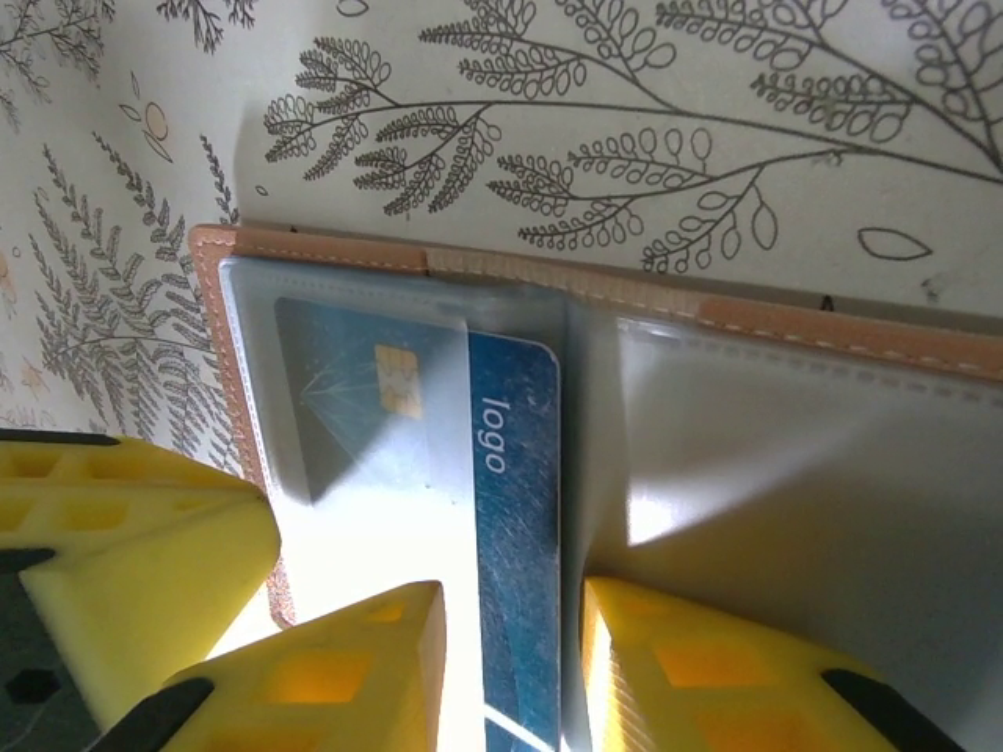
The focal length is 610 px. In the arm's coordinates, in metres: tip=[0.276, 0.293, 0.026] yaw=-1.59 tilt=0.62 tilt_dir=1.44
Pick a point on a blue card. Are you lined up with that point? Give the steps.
Blue card: at (511, 517)
Going straight down, the gripper lands at: (526, 595)
Error right in the picture ≈ -0.002 m
Error up in the picture ≈ 0.014 m
Picture right, in the arm's axes = (cos(yaw), sin(yaw)) = (cos(-1.59), sin(-1.59)) = (-0.019, -1.000)
Picture up, in the arm's axes = (-sin(yaw), cos(yaw)) = (1.000, -0.019)
Move = error right · picture right + error up · picture up = -0.002 · (-0.019, -1.000) + 0.014 · (1.000, -0.019) = (0.014, 0.002) m
Goal = tip + move = (0.276, 0.293) + (0.014, 0.002) = (0.290, 0.295) m
Length of the move = √(0.014² + 0.002²) = 0.014 m
Lined up (within 0.02 m)? 0.014 < 0.02, so yes
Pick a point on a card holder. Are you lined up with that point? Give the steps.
Card holder: at (815, 470)
Going straight down, the gripper lands at: (526, 595)
Error right in the picture ≈ 0.036 m
Error up in the picture ≈ 0.031 m
Picture right, in the arm's axes = (cos(yaw), sin(yaw)) = (cos(-1.59), sin(-1.59)) = (-0.019, -1.000)
Picture up, in the arm's axes = (-sin(yaw), cos(yaw)) = (1.000, -0.019)
Move = error right · picture right + error up · picture up = 0.036 · (-0.019, -1.000) + 0.031 · (1.000, -0.019) = (0.030, -0.037) m
Goal = tip + move = (0.276, 0.293) + (0.030, -0.037) = (0.306, 0.256) m
Length of the move = √(0.030² + (-0.037)²) = 0.048 m
Lined up (within 0.02 m)? 0.048 ≥ 0.02, so no
